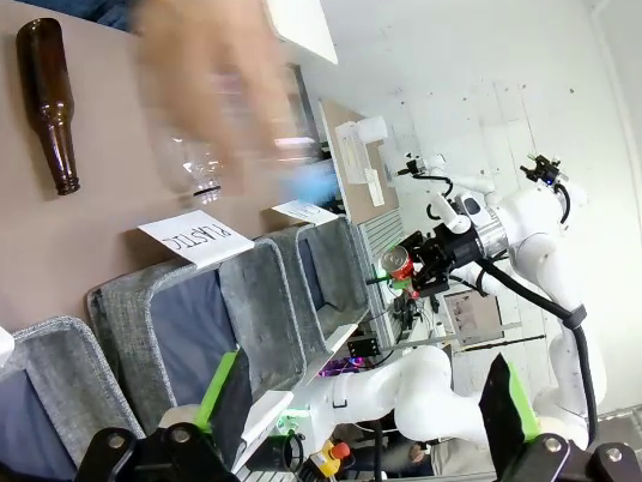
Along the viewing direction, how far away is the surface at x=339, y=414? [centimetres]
Roughly 85.1 cm.
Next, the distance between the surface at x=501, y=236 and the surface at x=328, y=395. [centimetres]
Best guess: 46.8 cm.
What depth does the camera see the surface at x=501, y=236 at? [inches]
Somewhere near 28.9 in.
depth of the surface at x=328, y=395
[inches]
34.0 in.
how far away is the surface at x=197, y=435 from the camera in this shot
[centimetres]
Somewhere near 9.7 cm.
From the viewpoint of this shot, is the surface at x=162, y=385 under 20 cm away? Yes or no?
no
